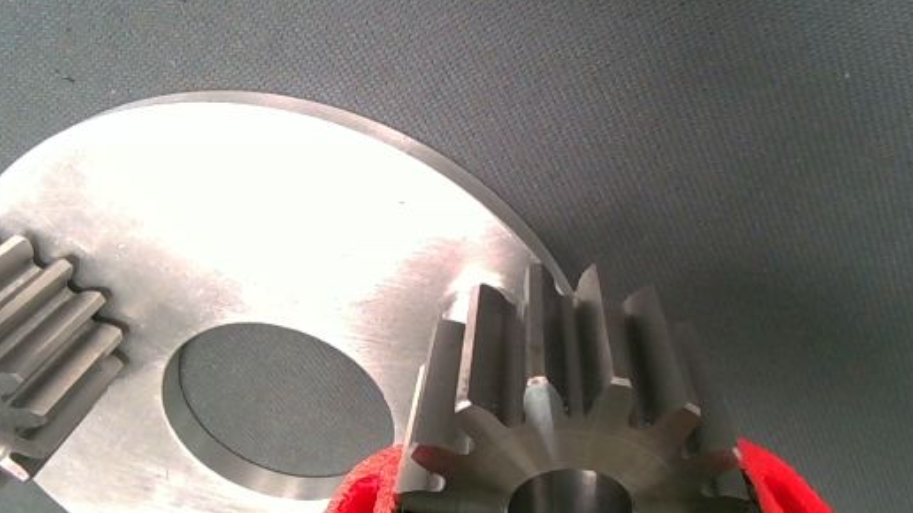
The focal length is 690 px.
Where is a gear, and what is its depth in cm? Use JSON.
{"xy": [23, 361], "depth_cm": 11.7}
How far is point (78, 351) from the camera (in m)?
0.130
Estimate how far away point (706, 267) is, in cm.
12.9
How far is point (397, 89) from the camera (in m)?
0.115
